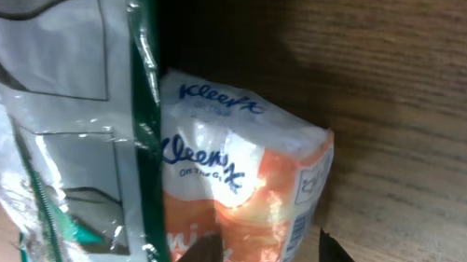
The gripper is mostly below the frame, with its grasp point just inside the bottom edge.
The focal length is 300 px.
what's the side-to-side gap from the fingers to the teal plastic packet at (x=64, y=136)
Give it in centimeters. 4.8 left
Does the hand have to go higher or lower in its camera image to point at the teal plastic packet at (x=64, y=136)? up
